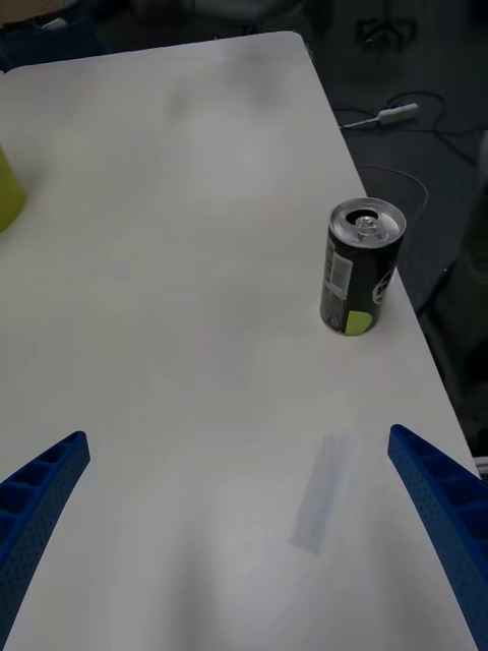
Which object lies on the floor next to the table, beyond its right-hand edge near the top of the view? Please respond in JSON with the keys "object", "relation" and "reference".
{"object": "white power strip with cable", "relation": "on", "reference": "floor"}
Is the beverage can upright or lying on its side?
Upright
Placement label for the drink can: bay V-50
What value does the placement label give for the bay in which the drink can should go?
V-50
Next: the surface at (377, 584) or the can at (361, 271), which is closer to the camera? Tell me briefly.
Closer: the surface at (377, 584)
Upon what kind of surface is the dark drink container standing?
A plain white tabletop
